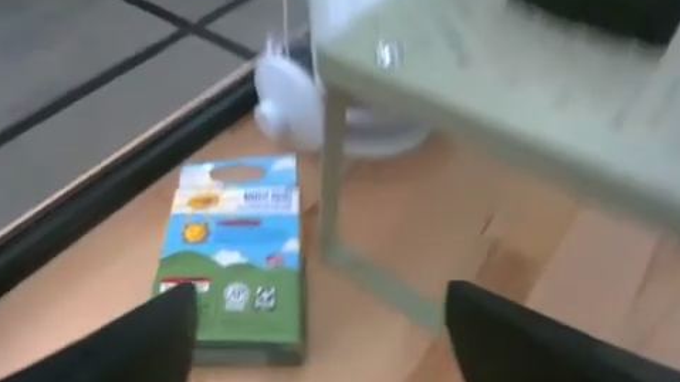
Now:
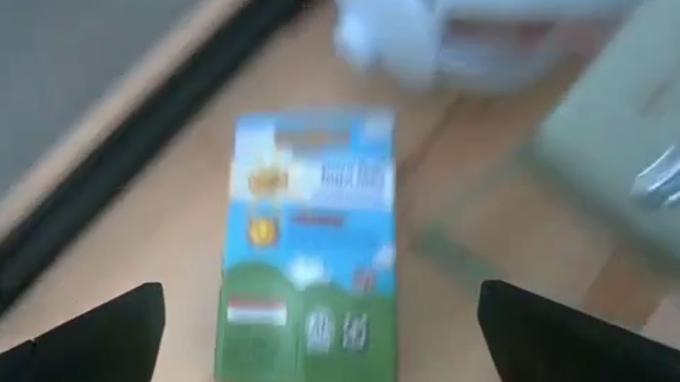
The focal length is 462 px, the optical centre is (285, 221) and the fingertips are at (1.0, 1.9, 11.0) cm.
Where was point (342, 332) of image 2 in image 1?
[255, 297]
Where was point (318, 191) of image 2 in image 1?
[241, 204]
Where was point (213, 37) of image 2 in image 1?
[174, 129]
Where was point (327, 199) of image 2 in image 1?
[247, 210]
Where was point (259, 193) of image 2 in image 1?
[195, 208]
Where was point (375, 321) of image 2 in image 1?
[282, 288]
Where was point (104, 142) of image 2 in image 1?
[79, 192]
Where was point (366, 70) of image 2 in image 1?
[279, 132]
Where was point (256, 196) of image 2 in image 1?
[192, 210]
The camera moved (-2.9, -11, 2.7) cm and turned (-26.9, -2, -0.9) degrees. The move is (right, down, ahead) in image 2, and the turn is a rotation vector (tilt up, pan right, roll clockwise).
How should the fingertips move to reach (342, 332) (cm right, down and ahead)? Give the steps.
Same point in image 1: (255, 297)
Lens distortion: small
Without the rotation = (255, 297) rotated by (26.9, 2, 0.9) degrees = (271, 74)
Parallax in y = 74 − 332 = -258 px
Pixels from centre = 74 − 221 = -147 px
Depth = (focal length × move down − pixels from centre × move ahead) ÷ parallax = (462 × (-11) − (-147) × 2.7) ÷ (-258) = (-5082 − (-396.9)) ÷ (-258) = -4685.1 ÷ (-258) = 18.2 cm
Right of the camera = (x − centre x) × depth ÷ focal length = (342 − 285) × 18.2 ÷ 462 = 2.2 cm
Down from the camera = (y − centre y) × depth ÷ focal length = (332 − 221) × 18.2 ÷ 462 = 4.4 cm
Offset = (right, down, depth) − fingertips = (2.2, 4.4, 18.2) − (1.0, 1.9, 11.0) = (1.2, 2.5, 7.2) cm
Is that point where the fingertips would close? no
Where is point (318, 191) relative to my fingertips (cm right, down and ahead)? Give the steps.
Same point in image 1: (241, 204)
Lens distortion: small
Without the rotation = (241, 204) rotated by (26.9, 2, 0.9) degrees = (255, -35)
Parallax in y = -35 − 191 = -226 px
Pixels from centre = -35 − 221 = -256 px
Depth = (focal length × move down − pixels from centre × move ahead) ÷ parallax = (462 × (-11) − (-256) × 2.7) ÷ (-226) = (-5082 − (-691.2)) ÷ (-226) = -4390.8 ÷ (-226) = 19.4 cm
Right of the camera = (x − centre x) × depth ÷ focal length = (318 − 285) × 19.4 ÷ 462 = 1.4 cm
Down from the camera = (y − centre y) × depth ÷ focal length = (191 − 221) × 19.4 ÷ 462 = -1.3 cm
Offset = (right, down, depth) − fingertips = (1.4, -1.3, 19.4) − (1.0, 1.9, 11.0) = (0.4, -3.2, 8.4) cm
Is that point where the fingertips would close? no
